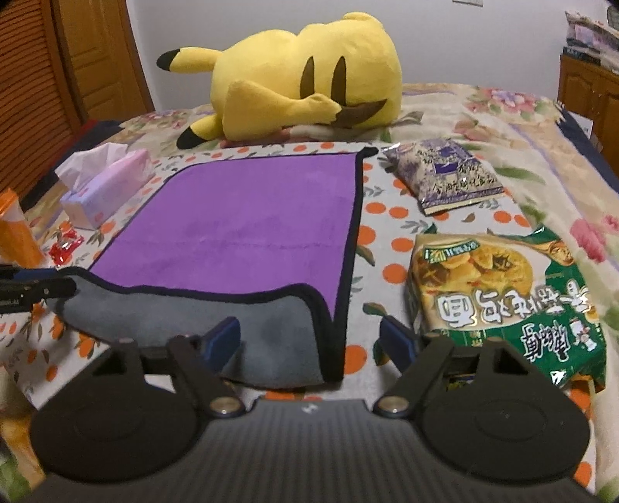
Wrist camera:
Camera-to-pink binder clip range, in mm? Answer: There isn't a pink binder clip in this view.
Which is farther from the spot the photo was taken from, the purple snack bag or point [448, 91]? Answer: Point [448, 91]
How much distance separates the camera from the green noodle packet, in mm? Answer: 144 millimetres
